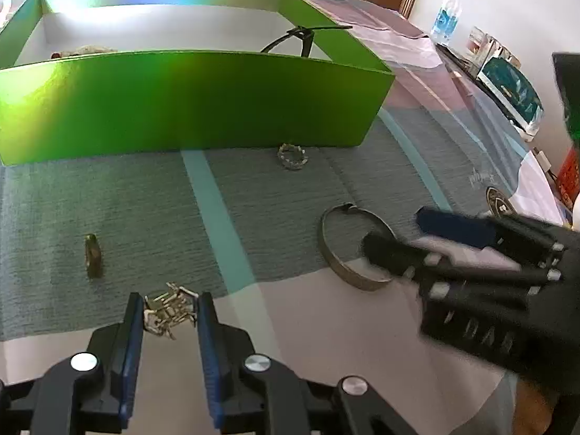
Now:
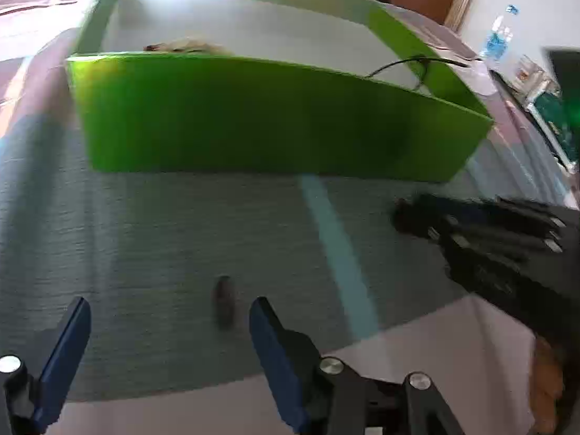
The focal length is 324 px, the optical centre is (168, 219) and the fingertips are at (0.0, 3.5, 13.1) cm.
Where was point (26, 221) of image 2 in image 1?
out of view
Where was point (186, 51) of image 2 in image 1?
[79, 55]
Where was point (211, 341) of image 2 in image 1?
[82, 290]
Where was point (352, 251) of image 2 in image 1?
[227, 211]
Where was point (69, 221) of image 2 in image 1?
out of view
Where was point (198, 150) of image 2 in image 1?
[84, 137]
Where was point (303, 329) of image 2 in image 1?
[170, 281]
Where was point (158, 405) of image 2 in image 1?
[40, 343]
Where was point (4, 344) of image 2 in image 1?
out of view
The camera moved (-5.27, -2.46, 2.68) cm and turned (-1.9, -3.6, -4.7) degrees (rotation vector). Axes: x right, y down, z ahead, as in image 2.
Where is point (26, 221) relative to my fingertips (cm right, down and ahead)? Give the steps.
In image 1: out of view, so can't triangulate
Depth ≈ 14.9 cm
Right of the camera ≈ -7.0 cm
Down from the camera ≈ 0.1 cm
From the fingertips = (right, down, depth) - fingertips = (-7.0, 0.1, 14.9) - (0.0, 3.5, 13.1) = (-7.0, -3.4, 1.8) cm
Is that point where the fingertips would close? no
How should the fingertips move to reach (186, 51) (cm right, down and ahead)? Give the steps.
In image 1: (79, 55)
Lens distortion: too large to triangulate
Depth ≈ 18.4 cm
Right of the camera ≈ 1.1 cm
Down from the camera ≈ -10.6 cm
From the fingertips = (right, down, depth) - fingertips = (1.1, -10.6, 18.4) - (0.0, 3.5, 13.1) = (1.1, -14.1, 5.3) cm
Is that point where the fingertips would close? no
